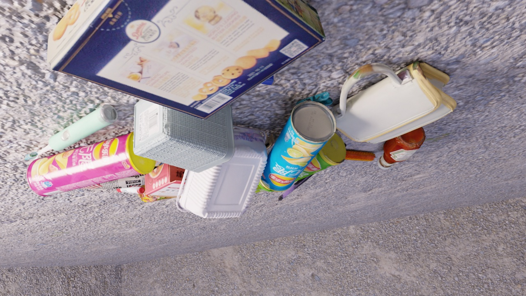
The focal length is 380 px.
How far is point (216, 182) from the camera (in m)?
0.618
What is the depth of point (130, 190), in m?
0.830
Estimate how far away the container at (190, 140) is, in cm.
52.0
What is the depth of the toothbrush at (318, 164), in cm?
81.1
